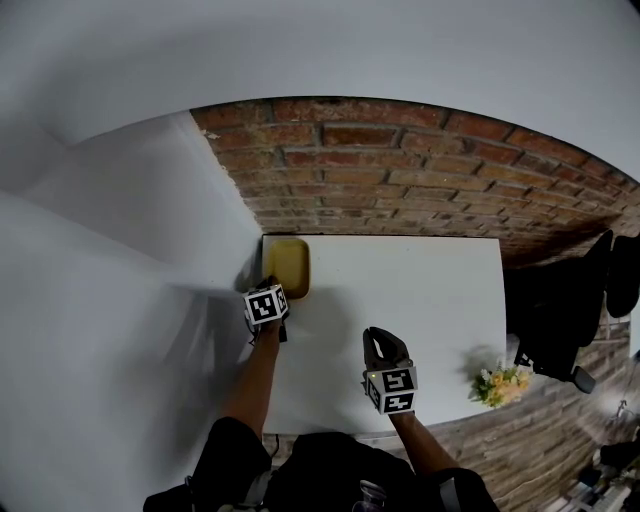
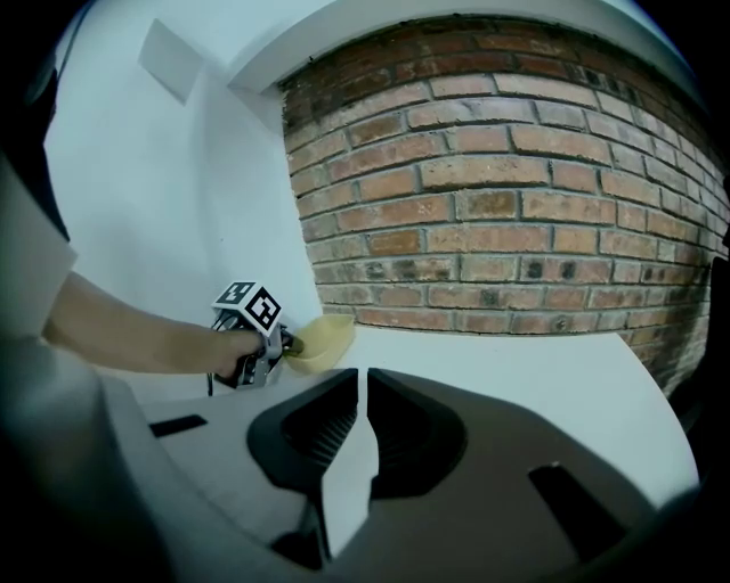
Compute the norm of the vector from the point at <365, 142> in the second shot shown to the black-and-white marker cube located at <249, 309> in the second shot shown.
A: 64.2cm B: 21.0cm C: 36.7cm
C
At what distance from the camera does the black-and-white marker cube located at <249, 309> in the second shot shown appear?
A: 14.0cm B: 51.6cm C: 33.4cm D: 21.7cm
D
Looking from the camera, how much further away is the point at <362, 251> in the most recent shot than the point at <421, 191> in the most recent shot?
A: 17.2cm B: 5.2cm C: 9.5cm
C
